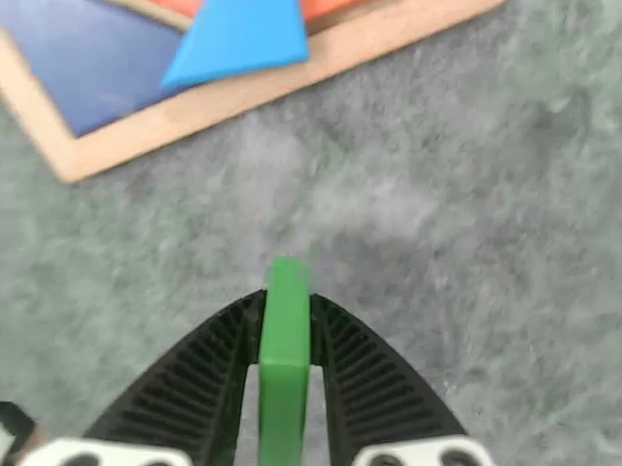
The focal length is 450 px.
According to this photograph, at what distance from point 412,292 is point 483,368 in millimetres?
43

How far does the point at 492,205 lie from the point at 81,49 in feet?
0.38

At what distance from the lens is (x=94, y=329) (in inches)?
6.01

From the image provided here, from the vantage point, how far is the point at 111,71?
11.0cm

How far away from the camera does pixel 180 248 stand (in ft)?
0.46

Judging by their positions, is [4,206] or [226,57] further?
[4,206]

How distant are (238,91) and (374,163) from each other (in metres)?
0.04

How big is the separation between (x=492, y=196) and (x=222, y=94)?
8.2 centimetres

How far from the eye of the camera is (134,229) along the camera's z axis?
138 mm

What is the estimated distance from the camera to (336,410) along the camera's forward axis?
8.7cm

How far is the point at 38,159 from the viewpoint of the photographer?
12.8 cm

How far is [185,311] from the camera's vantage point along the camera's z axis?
0.15m

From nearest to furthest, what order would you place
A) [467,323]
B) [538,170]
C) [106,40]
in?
[106,40]
[538,170]
[467,323]

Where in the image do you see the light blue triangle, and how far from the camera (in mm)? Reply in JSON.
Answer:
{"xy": [241, 39], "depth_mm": 98}

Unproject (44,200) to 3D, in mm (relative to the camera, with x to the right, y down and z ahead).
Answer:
(-77, -9, 133)

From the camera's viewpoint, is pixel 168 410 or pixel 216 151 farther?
pixel 216 151

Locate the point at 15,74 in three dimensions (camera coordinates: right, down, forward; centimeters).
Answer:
(-7.1, -3.8, 11.0)

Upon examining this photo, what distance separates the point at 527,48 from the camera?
0.12 m
